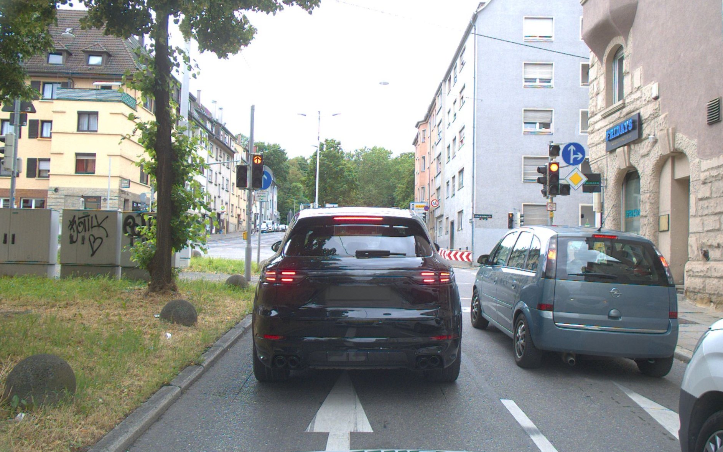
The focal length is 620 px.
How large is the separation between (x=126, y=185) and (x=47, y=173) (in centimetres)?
557

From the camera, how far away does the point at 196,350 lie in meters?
6.28

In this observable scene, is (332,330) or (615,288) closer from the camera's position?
(332,330)

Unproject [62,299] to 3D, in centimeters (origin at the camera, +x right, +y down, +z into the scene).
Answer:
(-434, 102, 902)

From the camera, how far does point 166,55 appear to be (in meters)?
9.90

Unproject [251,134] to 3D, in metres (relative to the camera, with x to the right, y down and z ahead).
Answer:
(-2.80, -2.22, 15.76)

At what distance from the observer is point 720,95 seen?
11879 millimetres

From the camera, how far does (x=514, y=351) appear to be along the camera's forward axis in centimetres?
742

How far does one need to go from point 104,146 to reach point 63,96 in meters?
4.92

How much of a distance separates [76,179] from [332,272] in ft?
153

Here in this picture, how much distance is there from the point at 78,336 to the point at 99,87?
160 feet

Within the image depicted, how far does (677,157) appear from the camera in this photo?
547 inches

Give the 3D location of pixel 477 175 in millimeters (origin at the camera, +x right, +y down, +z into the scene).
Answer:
(6905, -2847, 36681)

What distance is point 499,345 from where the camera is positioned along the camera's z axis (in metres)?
7.81

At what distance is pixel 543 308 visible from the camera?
264 inches

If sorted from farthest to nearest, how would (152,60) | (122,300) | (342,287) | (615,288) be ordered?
(152,60), (122,300), (615,288), (342,287)

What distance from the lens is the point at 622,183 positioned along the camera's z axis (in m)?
16.6

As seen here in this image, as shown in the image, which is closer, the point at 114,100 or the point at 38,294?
the point at 38,294

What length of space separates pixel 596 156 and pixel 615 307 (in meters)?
12.5

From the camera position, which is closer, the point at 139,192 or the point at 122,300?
the point at 122,300

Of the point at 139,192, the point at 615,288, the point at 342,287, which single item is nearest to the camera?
the point at 342,287

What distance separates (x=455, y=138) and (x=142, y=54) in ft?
115

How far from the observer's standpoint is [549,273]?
22.2ft
